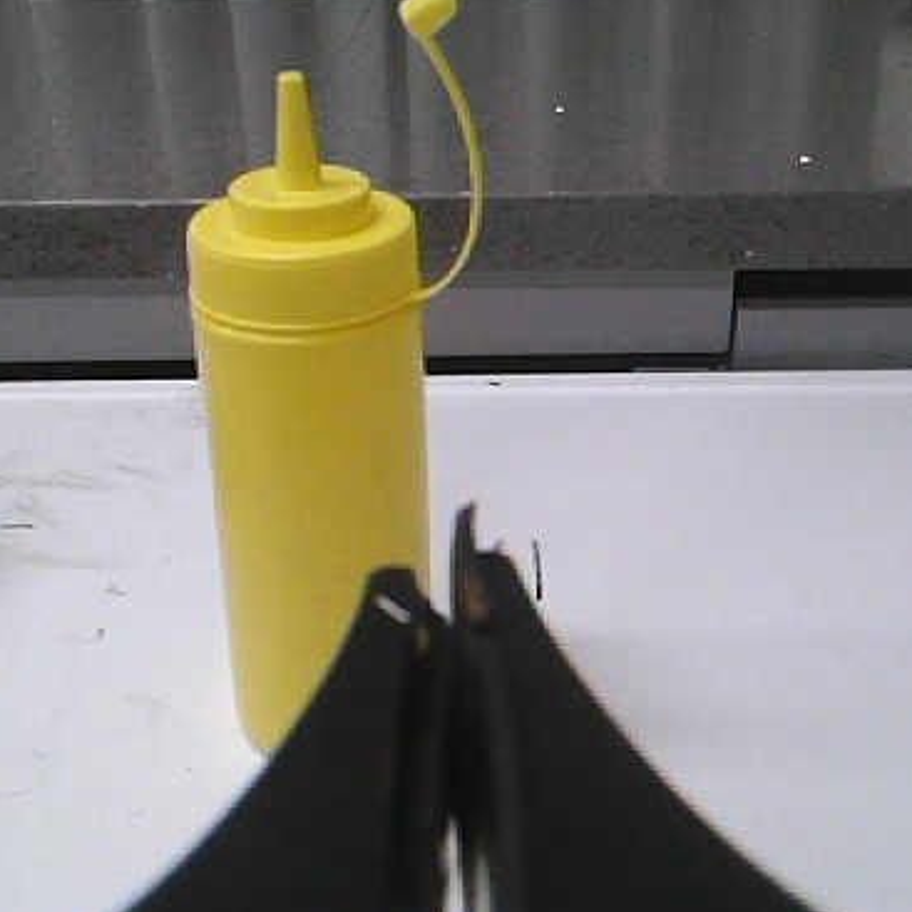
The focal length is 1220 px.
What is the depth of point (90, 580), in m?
0.455
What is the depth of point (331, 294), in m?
0.303
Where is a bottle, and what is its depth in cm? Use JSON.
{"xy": [311, 294], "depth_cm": 30.2}
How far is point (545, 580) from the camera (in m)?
0.446
